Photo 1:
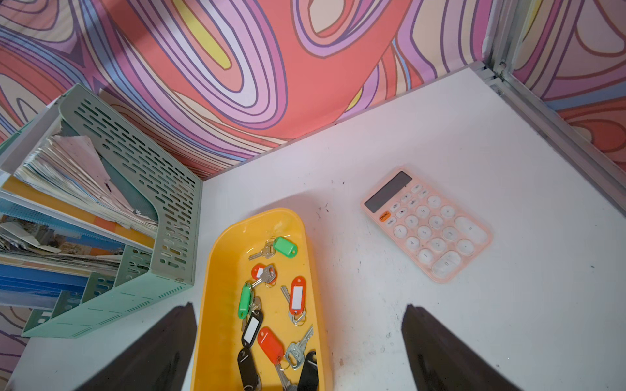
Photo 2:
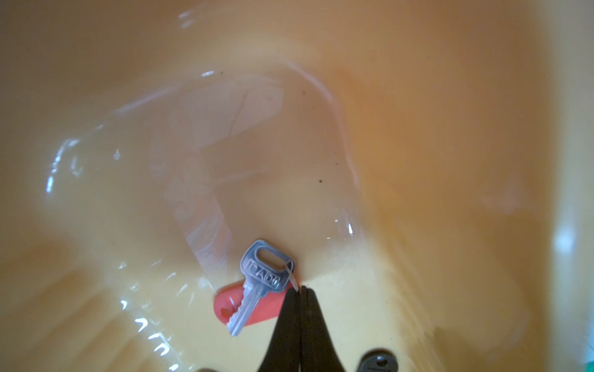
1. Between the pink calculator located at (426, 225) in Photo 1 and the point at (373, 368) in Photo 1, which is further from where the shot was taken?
pink calculator located at (426, 225) in Photo 1
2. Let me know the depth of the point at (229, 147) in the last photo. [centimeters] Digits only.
8.5
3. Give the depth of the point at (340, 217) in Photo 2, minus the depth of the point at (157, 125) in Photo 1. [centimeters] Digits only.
-39.6
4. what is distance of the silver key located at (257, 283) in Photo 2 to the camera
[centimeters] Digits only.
10.5
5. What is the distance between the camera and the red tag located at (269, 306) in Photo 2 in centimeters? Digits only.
10.9
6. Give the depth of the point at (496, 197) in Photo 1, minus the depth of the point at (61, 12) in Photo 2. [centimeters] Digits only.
20.7
